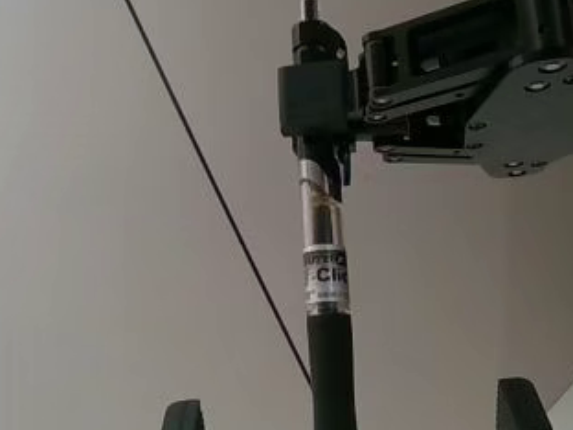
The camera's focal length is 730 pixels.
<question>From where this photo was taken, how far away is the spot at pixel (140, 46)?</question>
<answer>I'd say 57.9cm.</answer>
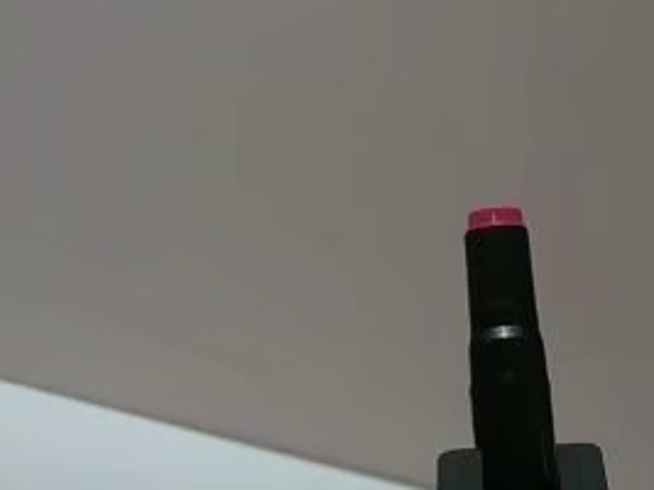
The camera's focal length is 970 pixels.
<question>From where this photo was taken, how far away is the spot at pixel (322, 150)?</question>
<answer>I'd say 53.5cm.</answer>
